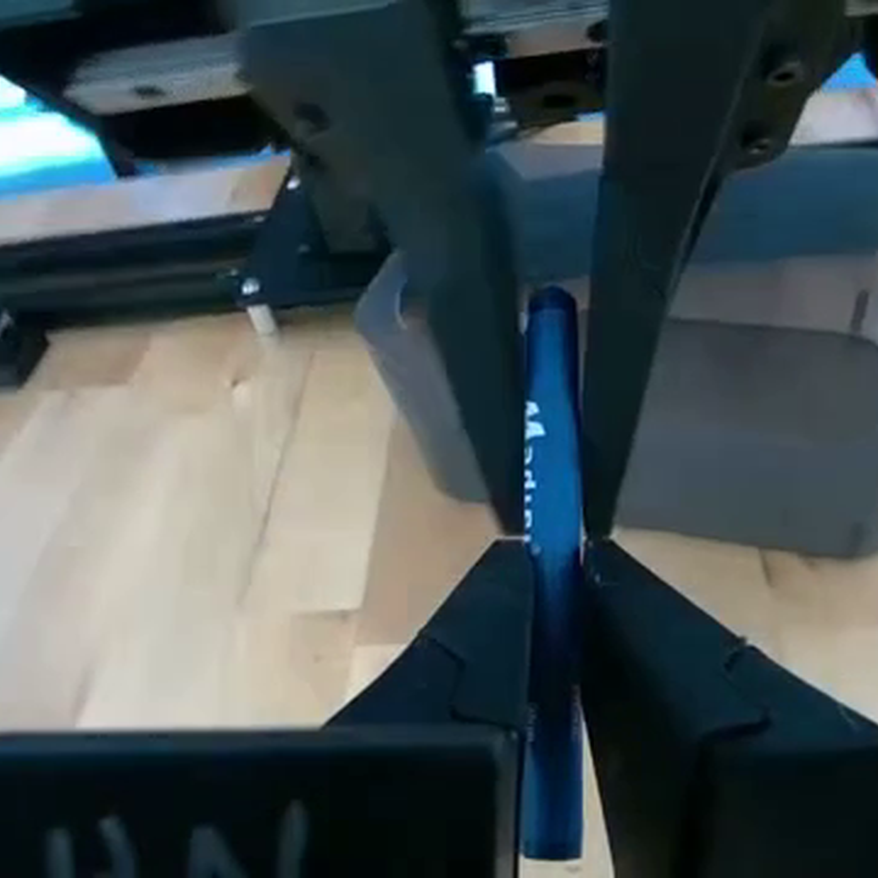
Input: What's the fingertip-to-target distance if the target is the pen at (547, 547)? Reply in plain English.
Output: The pen at (547, 547) is located 0.008 m from the end effector's fingertips.
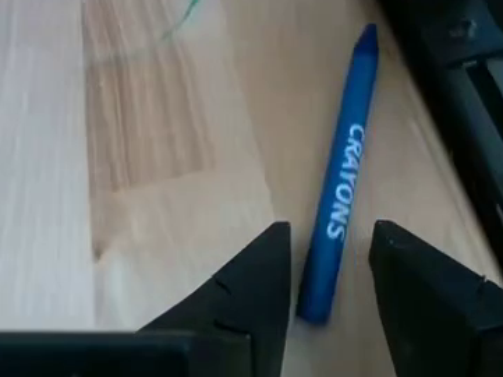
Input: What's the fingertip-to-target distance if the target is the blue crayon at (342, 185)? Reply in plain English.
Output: The blue crayon at (342, 185) is located 0.016 m from the end effector's fingertips.
